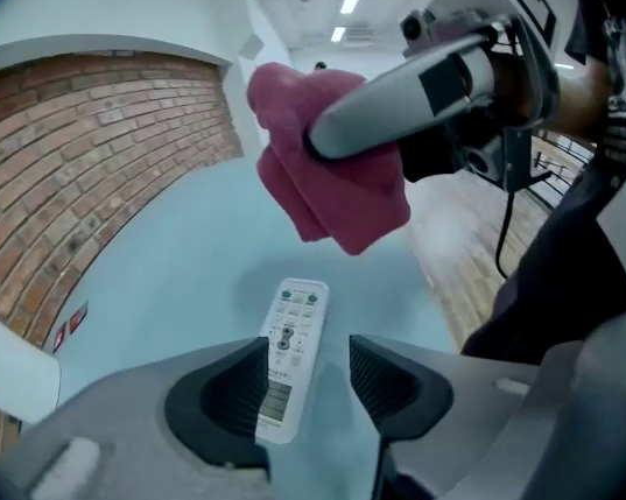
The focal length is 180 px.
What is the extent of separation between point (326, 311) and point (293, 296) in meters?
0.03

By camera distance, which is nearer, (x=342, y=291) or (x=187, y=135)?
(x=342, y=291)

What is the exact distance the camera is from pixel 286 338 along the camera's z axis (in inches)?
5.00

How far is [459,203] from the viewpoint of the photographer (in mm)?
1532

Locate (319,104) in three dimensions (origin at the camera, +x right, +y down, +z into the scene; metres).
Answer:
(0.005, -0.086, 0.086)

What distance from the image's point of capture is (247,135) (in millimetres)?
1350

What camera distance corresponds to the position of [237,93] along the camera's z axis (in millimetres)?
1097

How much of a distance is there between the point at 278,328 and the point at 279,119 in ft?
0.49

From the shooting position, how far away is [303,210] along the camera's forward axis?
0.12 meters

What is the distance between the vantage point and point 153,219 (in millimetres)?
401

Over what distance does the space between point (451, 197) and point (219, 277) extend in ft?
7.41

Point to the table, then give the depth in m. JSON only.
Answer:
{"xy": [181, 279], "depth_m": 0.213}

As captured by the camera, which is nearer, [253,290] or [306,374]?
[306,374]

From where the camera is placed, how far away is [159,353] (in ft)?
0.45

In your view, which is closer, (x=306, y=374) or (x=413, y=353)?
(x=413, y=353)

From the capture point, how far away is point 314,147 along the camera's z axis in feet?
0.32

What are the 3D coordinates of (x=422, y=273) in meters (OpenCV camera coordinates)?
(0.116, 0.025, 0.169)

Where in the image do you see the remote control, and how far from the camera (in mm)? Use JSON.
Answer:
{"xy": [293, 356], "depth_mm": 117}

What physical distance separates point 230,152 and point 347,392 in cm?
157.4
